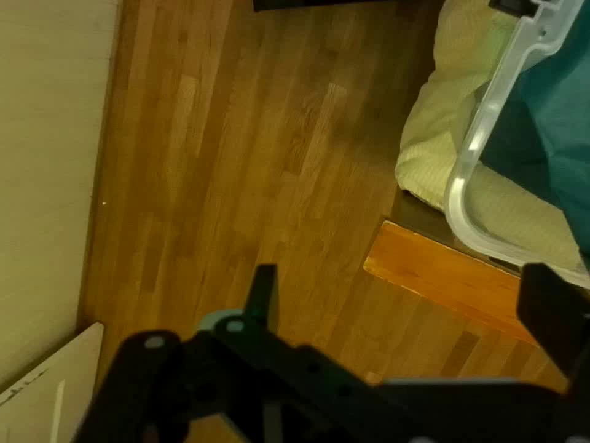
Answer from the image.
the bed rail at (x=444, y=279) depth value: 485 mm
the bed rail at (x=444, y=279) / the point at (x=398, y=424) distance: 439 mm
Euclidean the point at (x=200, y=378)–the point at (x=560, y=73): 288 mm
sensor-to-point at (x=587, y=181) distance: 283 mm
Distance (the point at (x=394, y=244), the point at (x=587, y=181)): 228 mm
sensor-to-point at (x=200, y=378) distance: 112 mm
